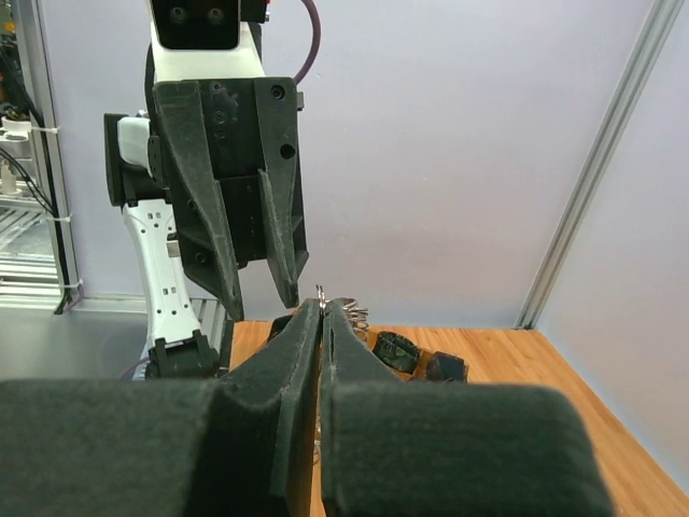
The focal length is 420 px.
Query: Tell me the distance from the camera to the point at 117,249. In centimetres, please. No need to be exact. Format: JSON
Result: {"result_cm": 80}
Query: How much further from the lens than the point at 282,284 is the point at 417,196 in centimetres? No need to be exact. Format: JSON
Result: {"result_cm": 66}
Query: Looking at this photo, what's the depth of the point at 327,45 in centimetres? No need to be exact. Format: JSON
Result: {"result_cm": 70}
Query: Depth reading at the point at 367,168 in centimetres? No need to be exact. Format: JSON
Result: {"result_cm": 81}
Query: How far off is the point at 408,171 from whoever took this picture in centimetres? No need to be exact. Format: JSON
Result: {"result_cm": 82}
